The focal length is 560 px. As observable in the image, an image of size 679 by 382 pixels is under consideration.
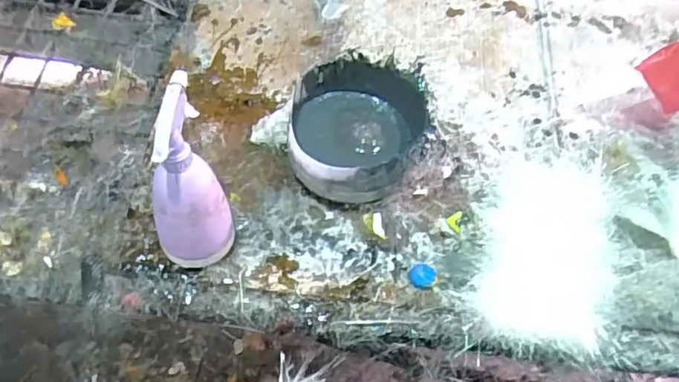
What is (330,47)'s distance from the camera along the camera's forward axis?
0.850 meters

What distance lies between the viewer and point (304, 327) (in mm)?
646

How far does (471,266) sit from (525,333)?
96mm

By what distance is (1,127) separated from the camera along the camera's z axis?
2.500 ft

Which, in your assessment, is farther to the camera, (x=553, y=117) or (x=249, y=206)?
(x=553, y=117)

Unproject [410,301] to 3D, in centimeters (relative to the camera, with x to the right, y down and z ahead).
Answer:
(8.2, 12.8, 65.5)

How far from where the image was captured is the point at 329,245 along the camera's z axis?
688 mm

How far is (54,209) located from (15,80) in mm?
233

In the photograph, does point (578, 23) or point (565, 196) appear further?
point (578, 23)

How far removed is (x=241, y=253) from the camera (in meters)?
0.673

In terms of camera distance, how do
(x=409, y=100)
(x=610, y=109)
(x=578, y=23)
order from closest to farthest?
(x=409, y=100) < (x=610, y=109) < (x=578, y=23)

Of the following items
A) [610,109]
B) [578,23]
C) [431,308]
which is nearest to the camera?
[431,308]

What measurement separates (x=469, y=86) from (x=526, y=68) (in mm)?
93

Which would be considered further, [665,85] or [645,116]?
[645,116]

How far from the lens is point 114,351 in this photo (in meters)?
1.304

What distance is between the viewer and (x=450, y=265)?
2.216ft

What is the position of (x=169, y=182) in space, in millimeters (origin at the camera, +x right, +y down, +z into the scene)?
(-171, -9, 567)

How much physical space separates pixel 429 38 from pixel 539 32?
0.171 metres

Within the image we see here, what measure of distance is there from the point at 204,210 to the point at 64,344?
94.6cm

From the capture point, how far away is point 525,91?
2.686 ft

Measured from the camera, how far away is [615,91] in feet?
2.658

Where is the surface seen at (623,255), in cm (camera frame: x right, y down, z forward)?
(34.3, 7.8, 68.1)

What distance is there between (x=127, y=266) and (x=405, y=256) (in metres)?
0.326
